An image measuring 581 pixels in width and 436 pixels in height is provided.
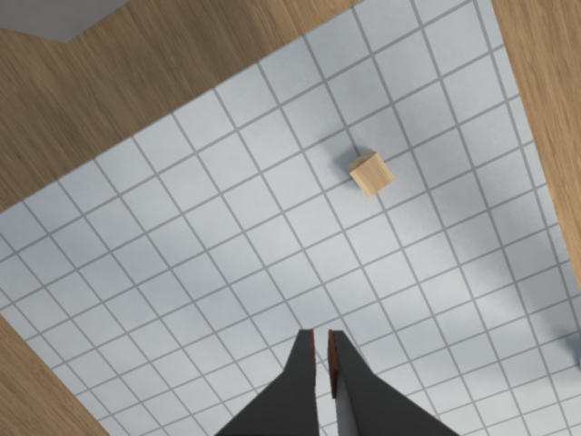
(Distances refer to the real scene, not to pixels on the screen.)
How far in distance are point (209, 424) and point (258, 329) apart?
0.18 metres

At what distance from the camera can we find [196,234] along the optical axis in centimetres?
41.4

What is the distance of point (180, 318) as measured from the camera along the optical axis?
452 mm

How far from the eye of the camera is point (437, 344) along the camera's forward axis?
0.46 m

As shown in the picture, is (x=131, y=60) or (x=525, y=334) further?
(x=131, y=60)

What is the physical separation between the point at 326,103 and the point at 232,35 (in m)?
0.67

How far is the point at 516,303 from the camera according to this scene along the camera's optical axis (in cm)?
43.5

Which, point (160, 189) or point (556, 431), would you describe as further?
point (556, 431)

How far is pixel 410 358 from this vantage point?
1.524ft

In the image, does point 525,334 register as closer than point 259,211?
No

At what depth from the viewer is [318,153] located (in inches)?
14.99

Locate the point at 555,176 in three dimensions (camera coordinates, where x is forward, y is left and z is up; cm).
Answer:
(100.6, -76.1, 11.9)

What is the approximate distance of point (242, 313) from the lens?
0.45 metres

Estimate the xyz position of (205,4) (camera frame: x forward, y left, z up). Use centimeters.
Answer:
(88.5, 21.5, 53.9)

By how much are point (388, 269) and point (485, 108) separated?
0.668ft

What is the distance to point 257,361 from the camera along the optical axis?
1.546 ft

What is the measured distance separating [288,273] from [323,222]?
78 mm
